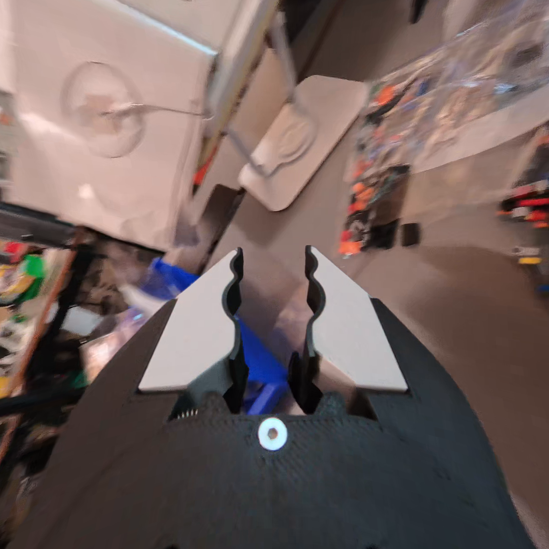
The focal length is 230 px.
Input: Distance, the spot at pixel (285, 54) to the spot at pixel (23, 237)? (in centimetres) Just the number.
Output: 144.4
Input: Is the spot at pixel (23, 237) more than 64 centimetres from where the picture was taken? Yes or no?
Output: Yes
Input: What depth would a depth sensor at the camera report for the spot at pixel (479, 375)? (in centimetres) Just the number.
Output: 20.1
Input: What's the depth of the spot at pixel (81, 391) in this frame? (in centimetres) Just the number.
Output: 72.3
